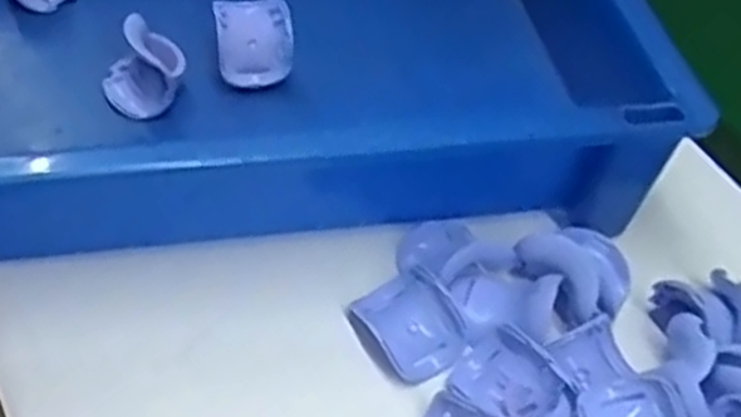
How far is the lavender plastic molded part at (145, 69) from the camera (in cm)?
38.8
